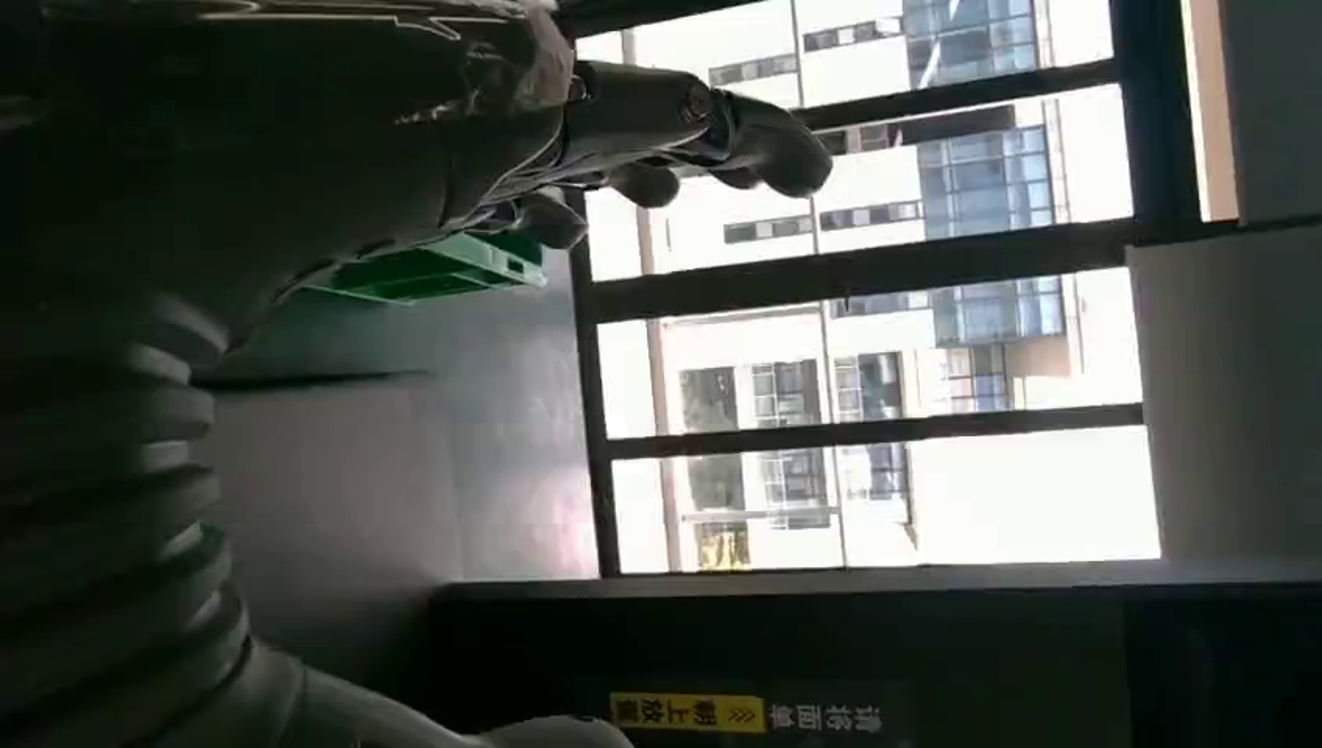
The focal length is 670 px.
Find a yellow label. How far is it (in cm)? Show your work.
Pixel: (686, 714)
Endpoints: (611, 708), (763, 715)
Span in the image = √((763 − 611)² + (715 − 708)²) = 152 px
Actual span ≈ 9.2 cm
Depth = focal length × actual span ÷ span in the image = 670 × 9.2 ÷ 152 = 40.6 cm
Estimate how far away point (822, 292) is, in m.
2.22
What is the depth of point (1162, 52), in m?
1.92
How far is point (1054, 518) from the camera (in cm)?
209.7
